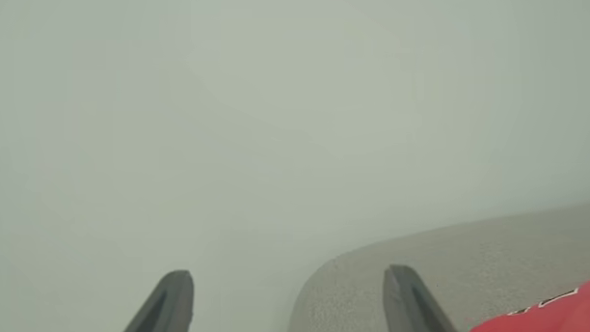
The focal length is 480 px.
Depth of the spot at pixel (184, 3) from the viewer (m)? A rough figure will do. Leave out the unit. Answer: 0.53
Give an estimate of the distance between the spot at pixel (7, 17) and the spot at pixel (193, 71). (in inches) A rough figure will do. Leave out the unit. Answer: 8
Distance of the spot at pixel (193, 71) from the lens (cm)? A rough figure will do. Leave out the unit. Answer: 56
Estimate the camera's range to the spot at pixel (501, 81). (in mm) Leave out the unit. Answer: 592
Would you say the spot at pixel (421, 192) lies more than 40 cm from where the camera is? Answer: Yes
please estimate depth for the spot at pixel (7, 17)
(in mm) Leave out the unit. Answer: 517
